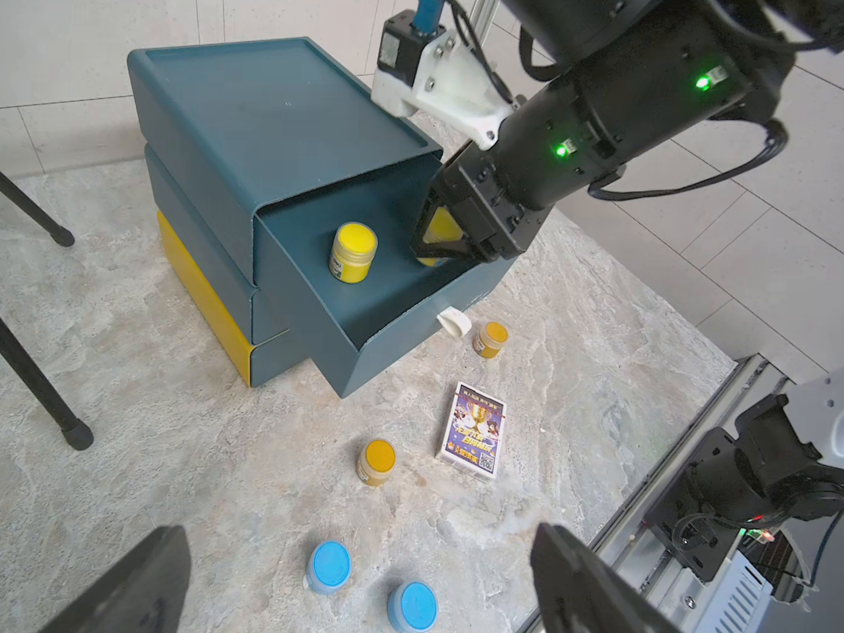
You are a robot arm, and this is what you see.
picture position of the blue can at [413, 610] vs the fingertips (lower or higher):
lower
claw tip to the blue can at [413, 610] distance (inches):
11
